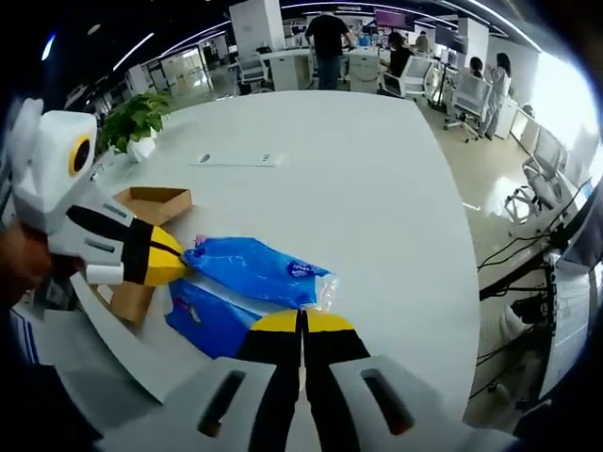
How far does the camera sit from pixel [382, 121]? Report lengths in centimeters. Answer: 56.6 centimeters.
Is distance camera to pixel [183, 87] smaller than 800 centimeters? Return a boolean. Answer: True
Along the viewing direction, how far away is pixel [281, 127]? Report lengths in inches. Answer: 23.0 inches.
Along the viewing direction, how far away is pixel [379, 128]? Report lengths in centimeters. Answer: 53.5 centimeters.
